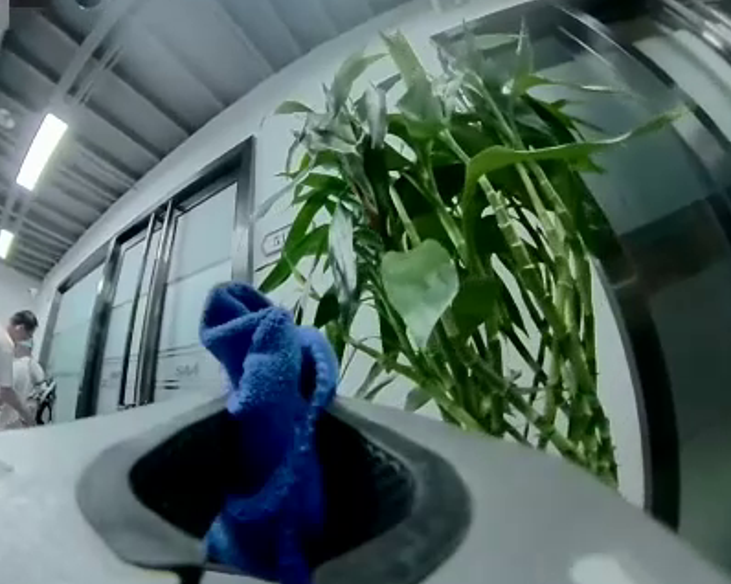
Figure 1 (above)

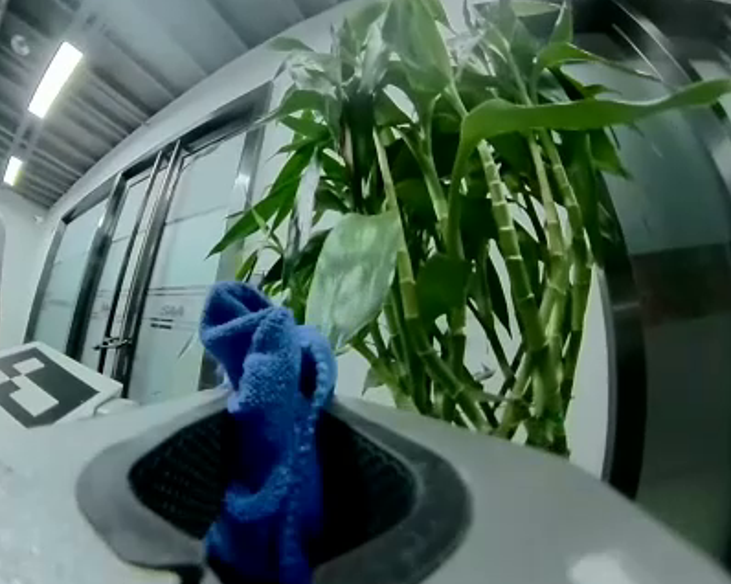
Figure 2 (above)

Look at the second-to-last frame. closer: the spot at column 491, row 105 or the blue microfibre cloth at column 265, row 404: the blue microfibre cloth at column 265, row 404
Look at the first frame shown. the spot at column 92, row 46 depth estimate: 32.8 in
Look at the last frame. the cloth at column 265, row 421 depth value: 3.2 in
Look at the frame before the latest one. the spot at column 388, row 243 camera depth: 12.9 in
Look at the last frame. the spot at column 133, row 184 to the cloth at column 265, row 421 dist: 105.8 in
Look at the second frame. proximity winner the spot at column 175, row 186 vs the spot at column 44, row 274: the spot at column 175, row 186
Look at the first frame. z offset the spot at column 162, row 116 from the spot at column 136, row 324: 9.6 in
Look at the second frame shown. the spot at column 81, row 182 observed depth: 91.6 in
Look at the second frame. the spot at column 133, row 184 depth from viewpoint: 67.0 in
